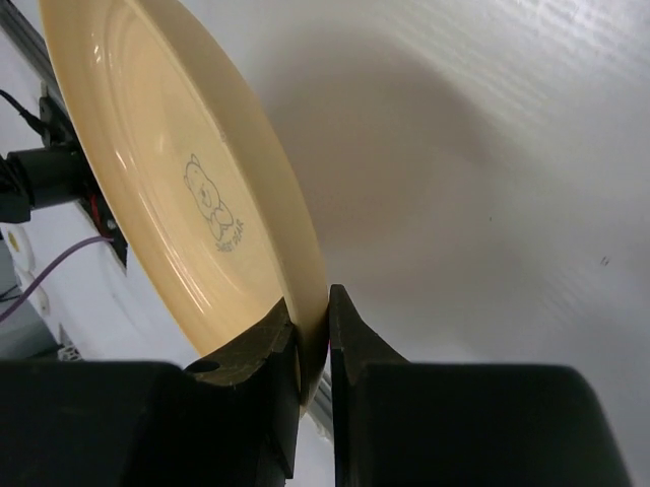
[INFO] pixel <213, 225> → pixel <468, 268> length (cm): 12.6
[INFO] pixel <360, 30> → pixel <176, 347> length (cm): 38.6
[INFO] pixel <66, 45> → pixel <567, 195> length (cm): 22.3
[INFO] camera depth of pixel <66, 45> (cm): 17.3
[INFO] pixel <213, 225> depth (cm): 18.6
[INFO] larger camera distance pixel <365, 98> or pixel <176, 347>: pixel <176, 347>
